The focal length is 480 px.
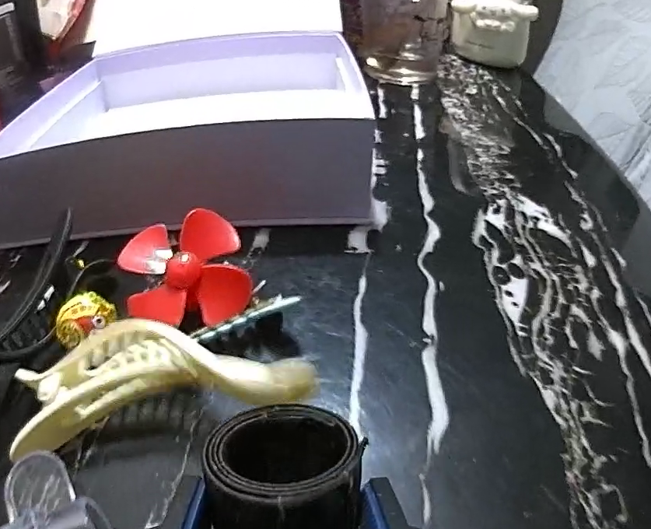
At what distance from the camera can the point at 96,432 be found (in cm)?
14.8

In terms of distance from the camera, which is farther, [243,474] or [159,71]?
[159,71]

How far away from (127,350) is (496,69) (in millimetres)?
560

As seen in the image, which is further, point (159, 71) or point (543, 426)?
point (159, 71)

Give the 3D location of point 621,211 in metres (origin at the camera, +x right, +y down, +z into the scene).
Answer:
(0.201, -0.046, 0.284)

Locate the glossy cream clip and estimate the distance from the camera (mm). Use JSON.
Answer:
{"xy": [148, 369], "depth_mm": 143}

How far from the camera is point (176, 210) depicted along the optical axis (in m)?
0.24

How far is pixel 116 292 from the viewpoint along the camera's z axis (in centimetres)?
20.5

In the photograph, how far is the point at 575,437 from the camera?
0.491ft

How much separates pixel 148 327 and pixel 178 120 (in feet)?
0.88

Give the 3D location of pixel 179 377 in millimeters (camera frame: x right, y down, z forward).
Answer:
(-47, 36, 146)

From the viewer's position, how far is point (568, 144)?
0.37 meters

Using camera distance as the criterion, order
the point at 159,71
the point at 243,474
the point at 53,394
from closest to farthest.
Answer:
the point at 243,474 < the point at 53,394 < the point at 159,71

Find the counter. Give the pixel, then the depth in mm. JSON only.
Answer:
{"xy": [491, 376], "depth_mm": 171}

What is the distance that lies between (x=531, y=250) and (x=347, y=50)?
20.1cm

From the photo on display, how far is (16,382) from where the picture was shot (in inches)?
6.48

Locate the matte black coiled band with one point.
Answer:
[285,489]

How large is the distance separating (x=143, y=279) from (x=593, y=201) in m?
0.28

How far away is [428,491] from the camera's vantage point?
135 mm

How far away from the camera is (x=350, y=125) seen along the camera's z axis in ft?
0.71
